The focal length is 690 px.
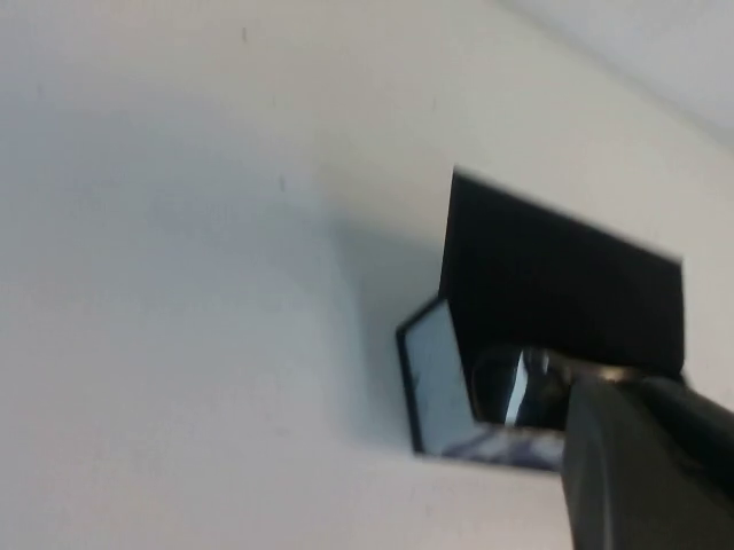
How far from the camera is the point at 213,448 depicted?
0.233m

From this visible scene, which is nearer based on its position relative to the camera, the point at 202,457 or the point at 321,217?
the point at 202,457

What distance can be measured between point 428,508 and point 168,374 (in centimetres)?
10.7

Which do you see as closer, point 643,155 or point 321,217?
point 321,217

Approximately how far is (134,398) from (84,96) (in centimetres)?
14.0

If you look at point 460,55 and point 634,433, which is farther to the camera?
point 460,55

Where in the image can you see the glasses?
(509, 384)

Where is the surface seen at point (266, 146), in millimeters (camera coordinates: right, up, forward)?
(-46, 67, 335)

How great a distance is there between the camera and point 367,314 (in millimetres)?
308

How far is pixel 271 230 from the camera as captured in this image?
1.009 ft

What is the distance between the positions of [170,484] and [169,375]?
4.0cm

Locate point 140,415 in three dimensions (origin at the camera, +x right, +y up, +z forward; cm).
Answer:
(-7.3, -4.4, 23.1)

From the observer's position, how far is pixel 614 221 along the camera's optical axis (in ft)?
1.479

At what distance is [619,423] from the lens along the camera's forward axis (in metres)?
0.092

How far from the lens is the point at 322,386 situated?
271mm

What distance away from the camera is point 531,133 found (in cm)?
46.5

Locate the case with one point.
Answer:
(549, 287)

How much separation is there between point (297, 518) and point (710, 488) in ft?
0.577

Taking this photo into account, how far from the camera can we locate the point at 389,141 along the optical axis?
385 millimetres
